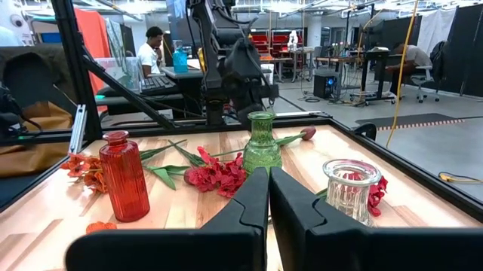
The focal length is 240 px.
5.3 inches forward along the gripper axis — would that still leave it short of the green vase located at <262, 155>? (Y/N)
Y
So if I just push forward from here, do I pass within 2 inches of the green vase located at <262, 155>? (Y/N)
N
